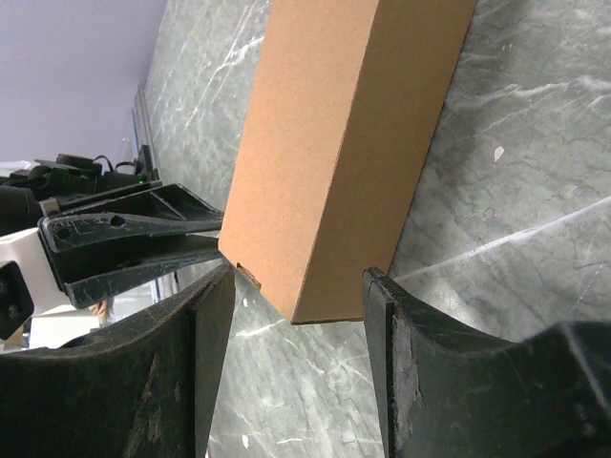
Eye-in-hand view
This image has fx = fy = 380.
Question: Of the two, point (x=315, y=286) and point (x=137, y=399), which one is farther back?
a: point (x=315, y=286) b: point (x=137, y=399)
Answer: a: point (x=315, y=286)

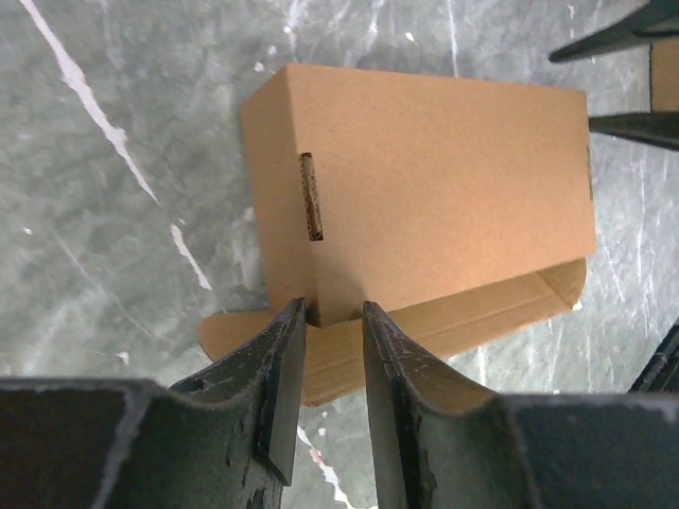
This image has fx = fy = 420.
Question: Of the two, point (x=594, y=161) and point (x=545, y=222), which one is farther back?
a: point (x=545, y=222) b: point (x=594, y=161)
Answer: b: point (x=594, y=161)

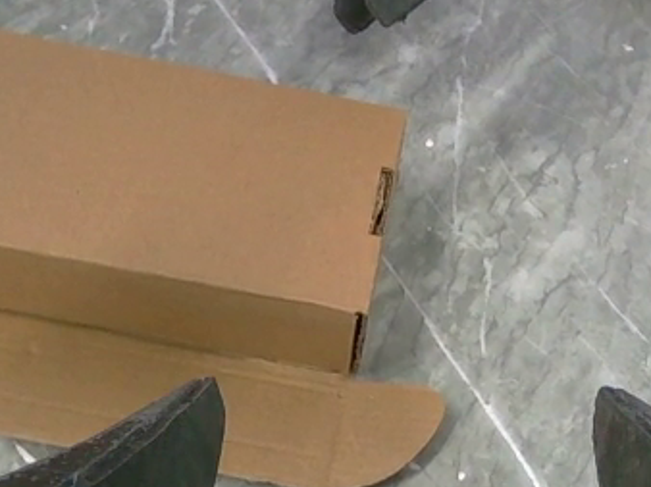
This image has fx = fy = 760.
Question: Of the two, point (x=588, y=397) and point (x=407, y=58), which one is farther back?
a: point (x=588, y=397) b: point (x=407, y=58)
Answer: b: point (x=407, y=58)

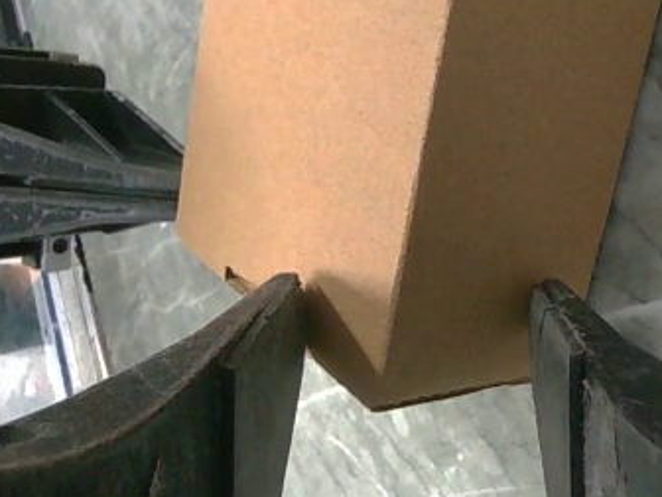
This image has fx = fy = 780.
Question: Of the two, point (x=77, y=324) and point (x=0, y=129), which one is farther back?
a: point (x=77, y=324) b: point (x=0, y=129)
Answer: a: point (x=77, y=324)

